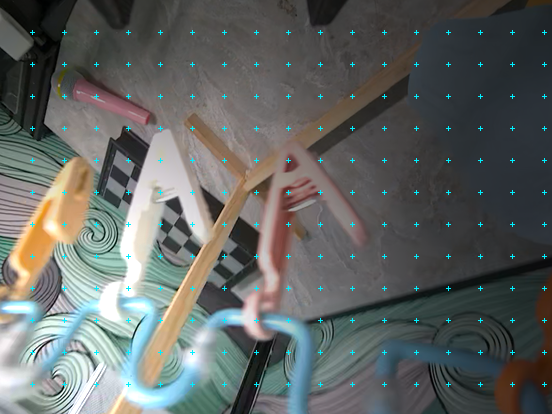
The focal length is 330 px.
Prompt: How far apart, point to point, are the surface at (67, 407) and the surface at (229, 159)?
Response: about 52.6 cm

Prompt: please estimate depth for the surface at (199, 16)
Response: about 42.3 cm

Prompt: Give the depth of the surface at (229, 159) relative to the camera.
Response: about 54.2 cm

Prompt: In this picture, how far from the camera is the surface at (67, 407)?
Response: about 56.7 cm

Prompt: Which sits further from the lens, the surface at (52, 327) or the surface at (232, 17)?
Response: the surface at (52, 327)

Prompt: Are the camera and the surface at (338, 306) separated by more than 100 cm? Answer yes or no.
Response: no

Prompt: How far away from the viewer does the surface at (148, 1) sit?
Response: about 42.8 cm

